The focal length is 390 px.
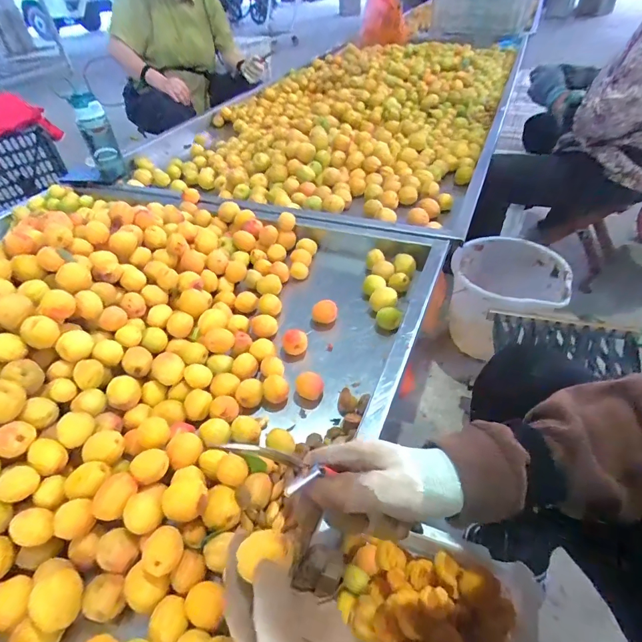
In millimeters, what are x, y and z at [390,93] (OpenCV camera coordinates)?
(233, -763, 1304)

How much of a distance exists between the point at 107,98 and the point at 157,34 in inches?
39.68

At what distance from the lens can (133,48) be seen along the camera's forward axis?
1412mm

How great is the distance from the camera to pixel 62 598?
34.5cm

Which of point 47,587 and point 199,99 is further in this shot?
point 199,99

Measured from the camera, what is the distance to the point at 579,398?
34.9cm

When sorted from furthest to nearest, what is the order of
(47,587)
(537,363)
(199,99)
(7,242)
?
(199,99)
(537,363)
(7,242)
(47,587)

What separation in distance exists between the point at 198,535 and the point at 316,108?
129.5 centimetres

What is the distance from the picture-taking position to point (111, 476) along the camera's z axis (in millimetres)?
403

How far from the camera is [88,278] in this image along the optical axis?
1.862 ft

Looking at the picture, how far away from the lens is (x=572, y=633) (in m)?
0.623

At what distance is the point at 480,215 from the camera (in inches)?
46.78

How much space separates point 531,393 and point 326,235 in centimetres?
50.7

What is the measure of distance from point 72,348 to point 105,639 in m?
0.326

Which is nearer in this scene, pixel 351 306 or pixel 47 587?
pixel 47 587

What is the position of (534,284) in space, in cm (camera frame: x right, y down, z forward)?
(56.1, -9.5, 102.2)

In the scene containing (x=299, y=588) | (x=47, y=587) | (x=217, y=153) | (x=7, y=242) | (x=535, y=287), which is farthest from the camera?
(x=217, y=153)

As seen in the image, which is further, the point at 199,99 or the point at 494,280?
the point at 199,99

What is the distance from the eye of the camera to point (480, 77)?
1.546 meters

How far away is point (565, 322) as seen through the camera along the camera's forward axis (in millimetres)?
789

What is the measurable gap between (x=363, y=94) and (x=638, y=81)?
0.742 metres

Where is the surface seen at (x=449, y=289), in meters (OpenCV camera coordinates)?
(0.375, -0.092, 1.136)

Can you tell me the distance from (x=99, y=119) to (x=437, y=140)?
2.908 feet
